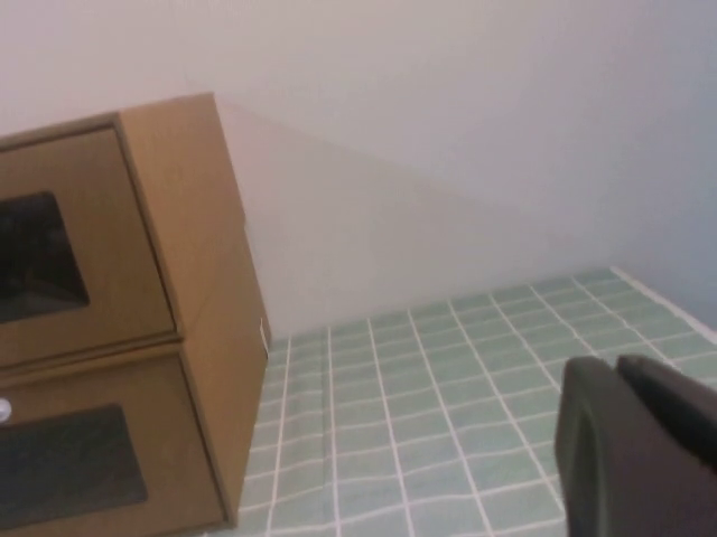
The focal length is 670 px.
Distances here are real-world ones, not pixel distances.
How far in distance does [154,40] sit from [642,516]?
27.23 inches

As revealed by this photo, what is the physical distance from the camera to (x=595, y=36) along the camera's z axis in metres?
0.674

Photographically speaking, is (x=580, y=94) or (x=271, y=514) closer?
(x=271, y=514)

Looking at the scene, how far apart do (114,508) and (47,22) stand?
1.561 ft

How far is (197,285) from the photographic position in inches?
19.20

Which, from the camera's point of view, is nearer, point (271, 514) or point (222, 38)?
point (271, 514)

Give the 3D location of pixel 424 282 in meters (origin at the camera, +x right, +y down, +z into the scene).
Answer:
(0.084, 0.007, 0.762)

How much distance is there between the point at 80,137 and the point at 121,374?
0.483ft

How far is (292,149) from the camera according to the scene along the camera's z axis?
0.708 metres

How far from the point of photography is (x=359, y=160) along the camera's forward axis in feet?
2.339

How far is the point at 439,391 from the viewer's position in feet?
1.859

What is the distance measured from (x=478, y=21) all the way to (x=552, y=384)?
361 millimetres

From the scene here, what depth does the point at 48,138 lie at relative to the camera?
0.391 m

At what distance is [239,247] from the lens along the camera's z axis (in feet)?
2.178

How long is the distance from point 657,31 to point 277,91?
381mm

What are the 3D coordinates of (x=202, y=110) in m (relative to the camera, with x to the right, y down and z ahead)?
(-0.135, -0.153, 0.623)

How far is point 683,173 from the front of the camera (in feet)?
2.362

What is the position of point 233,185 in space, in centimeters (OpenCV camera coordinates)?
(-11.9, -9.4, 69.9)

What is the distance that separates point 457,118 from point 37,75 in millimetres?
424

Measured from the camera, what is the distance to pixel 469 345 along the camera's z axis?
0.633 metres
